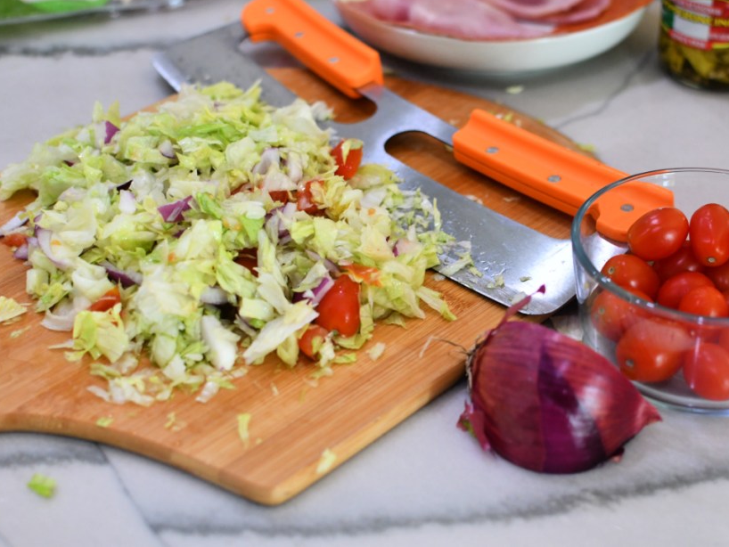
Query: What's the shredded iceberg lettuce at pixel <212, 240>'s width?
Result: 20 cm
Query: Please work out how wide the halved red onion at pixel <549, 400> is.
Result: 8 cm
Query: Work out whether the white plate at pixel <487, 51> or the shredded iceberg lettuce at pixel <212, 240> is the more distant one.
Result: the white plate
